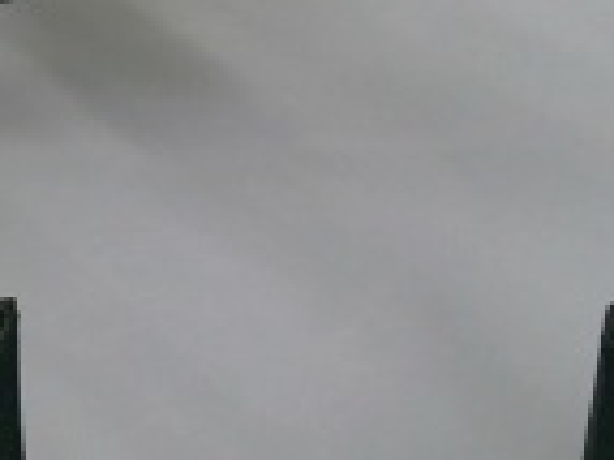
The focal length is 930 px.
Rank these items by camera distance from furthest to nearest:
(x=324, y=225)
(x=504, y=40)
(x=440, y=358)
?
(x=504, y=40) > (x=324, y=225) > (x=440, y=358)

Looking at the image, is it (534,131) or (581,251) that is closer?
(581,251)

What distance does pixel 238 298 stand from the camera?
0.202 m

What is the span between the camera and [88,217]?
0.219m

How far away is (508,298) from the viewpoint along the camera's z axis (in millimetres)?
198

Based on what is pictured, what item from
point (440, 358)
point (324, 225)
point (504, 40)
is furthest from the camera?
point (504, 40)

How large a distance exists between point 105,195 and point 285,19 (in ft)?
0.248

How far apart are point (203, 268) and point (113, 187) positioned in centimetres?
3.5

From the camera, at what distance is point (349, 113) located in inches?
9.28

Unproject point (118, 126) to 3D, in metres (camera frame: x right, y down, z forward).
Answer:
(-0.049, -0.026, 0.238)

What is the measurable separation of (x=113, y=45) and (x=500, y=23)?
104 mm

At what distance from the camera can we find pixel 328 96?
240 mm

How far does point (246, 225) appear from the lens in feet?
0.704

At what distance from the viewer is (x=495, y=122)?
9.08 inches

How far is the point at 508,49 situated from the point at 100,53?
0.356 feet

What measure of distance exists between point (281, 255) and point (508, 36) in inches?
3.55

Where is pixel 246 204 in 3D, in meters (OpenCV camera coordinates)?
(-0.015, -0.006, 0.219)

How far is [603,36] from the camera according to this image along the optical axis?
0.815 ft

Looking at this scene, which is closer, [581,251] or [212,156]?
[581,251]

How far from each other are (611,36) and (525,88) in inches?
1.15

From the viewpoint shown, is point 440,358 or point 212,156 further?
point 212,156

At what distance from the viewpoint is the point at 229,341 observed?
0.638ft

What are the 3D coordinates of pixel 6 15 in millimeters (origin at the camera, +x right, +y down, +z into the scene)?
(-89, -63, 272)
